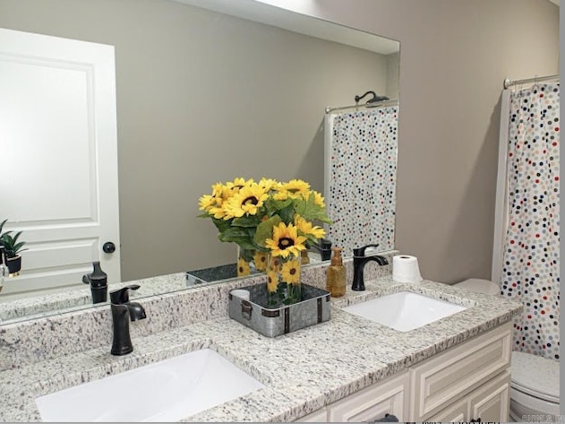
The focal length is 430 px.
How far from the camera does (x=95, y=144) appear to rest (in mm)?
1207

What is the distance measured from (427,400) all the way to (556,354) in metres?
1.69

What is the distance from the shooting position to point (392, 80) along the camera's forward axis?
1.94m

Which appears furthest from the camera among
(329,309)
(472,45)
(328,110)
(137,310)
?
(472,45)

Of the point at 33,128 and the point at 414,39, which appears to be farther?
the point at 414,39

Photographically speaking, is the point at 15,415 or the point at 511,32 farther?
the point at 511,32

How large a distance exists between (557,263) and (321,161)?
167cm

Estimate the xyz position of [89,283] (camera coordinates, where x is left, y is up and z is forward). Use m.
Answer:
(0.55, -0.21, 1.22)

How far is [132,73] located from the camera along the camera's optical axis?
1259 mm

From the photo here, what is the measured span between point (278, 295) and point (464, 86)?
1.68 metres

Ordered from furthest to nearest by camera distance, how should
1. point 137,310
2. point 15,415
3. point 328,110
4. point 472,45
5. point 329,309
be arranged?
point 472,45
point 328,110
point 329,309
point 137,310
point 15,415

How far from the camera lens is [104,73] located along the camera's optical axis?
1.21 metres

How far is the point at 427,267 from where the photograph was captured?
224 cm

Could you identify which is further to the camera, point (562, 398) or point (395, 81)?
point (395, 81)

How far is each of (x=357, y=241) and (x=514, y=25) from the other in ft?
6.06

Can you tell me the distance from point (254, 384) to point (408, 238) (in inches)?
51.4

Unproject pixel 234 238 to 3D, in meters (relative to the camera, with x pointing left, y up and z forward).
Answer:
(0.16, -0.09, 1.38)

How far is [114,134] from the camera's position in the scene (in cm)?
124

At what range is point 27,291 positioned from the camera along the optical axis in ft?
3.77

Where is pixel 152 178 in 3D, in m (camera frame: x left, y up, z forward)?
(0.40, 0.10, 1.32)

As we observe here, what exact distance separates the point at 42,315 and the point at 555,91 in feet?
8.82

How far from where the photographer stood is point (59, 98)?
1.14 metres

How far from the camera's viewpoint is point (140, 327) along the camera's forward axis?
4.09 ft
